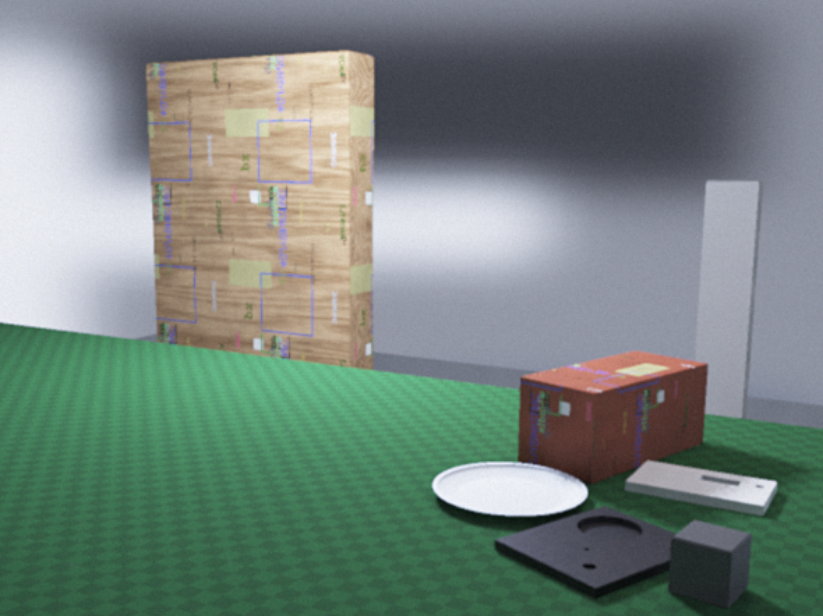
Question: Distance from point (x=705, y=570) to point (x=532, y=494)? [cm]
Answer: 22.5

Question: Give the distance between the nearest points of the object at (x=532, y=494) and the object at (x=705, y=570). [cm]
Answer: 12.5

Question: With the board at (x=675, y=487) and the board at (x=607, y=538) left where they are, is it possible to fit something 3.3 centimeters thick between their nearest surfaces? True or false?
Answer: true

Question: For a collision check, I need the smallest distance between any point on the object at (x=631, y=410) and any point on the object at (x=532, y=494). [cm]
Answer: 1.4

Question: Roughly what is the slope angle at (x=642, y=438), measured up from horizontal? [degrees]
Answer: 90

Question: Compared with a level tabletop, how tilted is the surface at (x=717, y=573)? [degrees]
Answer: 90

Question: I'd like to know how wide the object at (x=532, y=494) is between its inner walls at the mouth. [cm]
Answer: 13.0

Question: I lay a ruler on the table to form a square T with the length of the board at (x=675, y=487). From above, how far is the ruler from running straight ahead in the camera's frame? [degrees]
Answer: 30

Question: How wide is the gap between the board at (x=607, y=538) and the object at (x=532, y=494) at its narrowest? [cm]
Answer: 1.0

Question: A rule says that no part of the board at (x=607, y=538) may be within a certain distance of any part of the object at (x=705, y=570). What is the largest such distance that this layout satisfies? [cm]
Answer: 1.1

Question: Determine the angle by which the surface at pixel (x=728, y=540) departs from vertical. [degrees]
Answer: 90

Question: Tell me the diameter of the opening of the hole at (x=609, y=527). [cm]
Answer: 5.2

